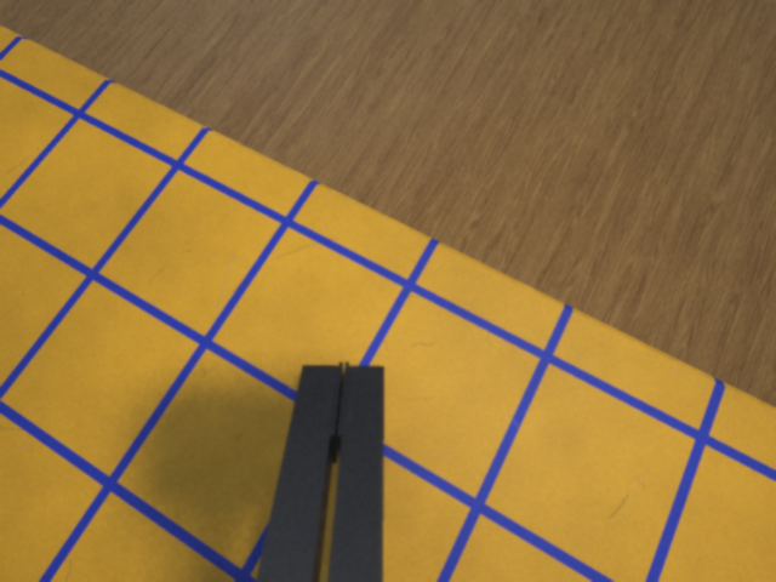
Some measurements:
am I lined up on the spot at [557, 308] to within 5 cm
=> No.
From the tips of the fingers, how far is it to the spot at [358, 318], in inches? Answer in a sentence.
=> Right now, the spot at [358, 318] is 1.0 in from the gripper tips.
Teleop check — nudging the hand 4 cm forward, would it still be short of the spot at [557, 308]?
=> No.
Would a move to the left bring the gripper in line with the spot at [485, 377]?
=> No.
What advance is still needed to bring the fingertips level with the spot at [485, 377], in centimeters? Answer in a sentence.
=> Moving straight along its axis, the tool tip reaches the level of the spot at [485, 377] after 0.8 cm.
